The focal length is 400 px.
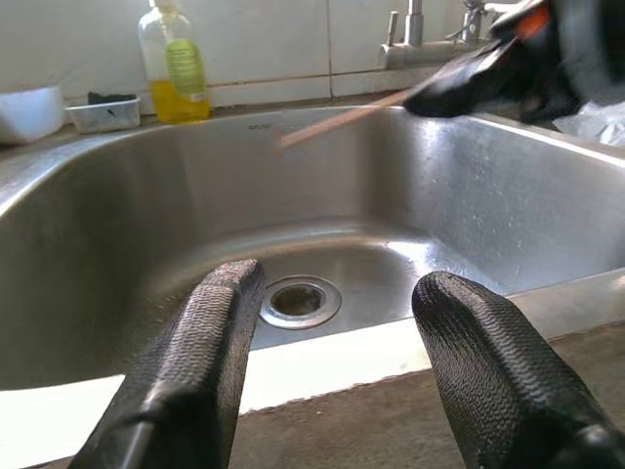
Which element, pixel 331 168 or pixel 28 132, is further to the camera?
pixel 331 168

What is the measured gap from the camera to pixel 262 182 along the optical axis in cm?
54.6

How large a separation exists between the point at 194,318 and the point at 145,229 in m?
0.434

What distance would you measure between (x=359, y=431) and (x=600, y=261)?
0.286 m

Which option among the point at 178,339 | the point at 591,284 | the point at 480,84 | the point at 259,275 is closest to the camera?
the point at 178,339

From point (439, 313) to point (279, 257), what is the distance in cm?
47.6

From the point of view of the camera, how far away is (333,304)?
1.567 ft

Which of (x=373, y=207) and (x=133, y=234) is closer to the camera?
(x=133, y=234)

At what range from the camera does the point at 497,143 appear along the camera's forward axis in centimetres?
39.7

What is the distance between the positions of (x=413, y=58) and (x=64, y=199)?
0.404 meters

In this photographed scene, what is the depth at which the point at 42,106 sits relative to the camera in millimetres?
429

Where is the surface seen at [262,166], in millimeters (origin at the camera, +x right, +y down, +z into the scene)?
(-72, -91, 537)

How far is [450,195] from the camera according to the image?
476 millimetres

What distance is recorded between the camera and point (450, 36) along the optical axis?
489 mm

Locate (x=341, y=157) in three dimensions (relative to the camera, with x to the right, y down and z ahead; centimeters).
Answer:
(3.5, -10.5, 54.9)

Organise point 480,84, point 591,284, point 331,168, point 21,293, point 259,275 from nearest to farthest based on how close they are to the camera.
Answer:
point 259,275, point 591,284, point 480,84, point 21,293, point 331,168

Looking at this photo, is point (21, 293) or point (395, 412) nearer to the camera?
point (395, 412)

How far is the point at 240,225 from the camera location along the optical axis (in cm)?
56.1

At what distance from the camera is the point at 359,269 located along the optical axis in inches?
20.90

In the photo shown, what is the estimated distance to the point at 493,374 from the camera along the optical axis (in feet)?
0.217

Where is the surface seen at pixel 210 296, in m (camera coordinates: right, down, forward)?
(-0.020, 0.012, 0.076)
